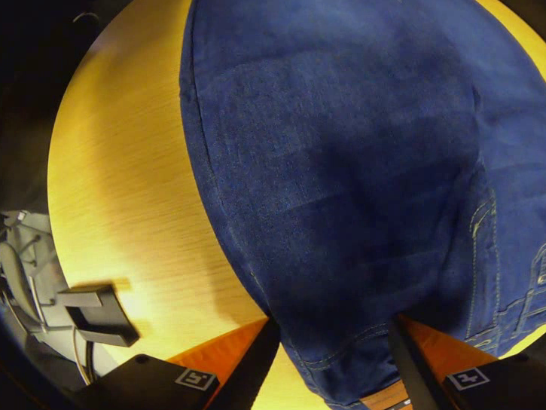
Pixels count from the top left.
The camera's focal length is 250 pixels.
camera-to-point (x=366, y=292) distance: 132 mm
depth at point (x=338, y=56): 124 mm
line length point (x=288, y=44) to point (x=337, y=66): 39 mm
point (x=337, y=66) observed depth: 125 mm
